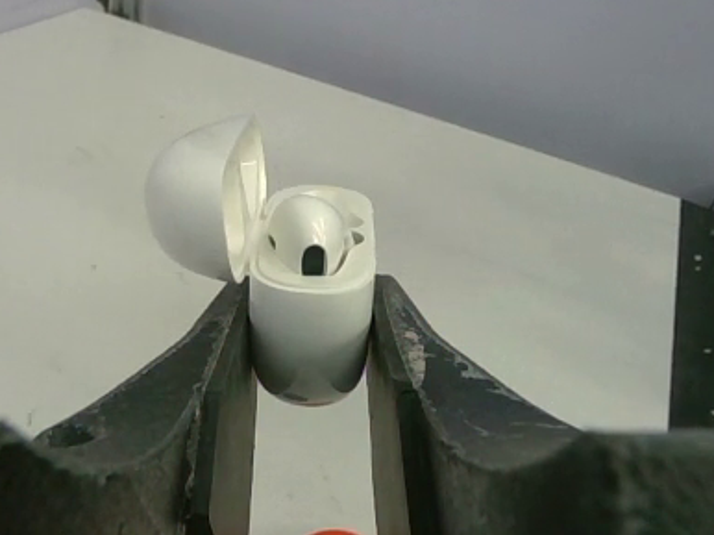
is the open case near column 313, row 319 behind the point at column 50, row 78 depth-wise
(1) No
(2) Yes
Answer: (1) No
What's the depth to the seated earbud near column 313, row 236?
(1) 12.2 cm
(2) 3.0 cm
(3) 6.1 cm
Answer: (1) 12.2 cm
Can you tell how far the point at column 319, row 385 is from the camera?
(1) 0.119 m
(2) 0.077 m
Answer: (1) 0.119 m
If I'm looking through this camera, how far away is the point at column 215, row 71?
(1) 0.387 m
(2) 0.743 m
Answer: (2) 0.743 m
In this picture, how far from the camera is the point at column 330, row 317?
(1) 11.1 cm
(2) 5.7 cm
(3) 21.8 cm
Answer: (1) 11.1 cm
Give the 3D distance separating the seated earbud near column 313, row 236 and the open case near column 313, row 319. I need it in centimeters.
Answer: 1.8 cm
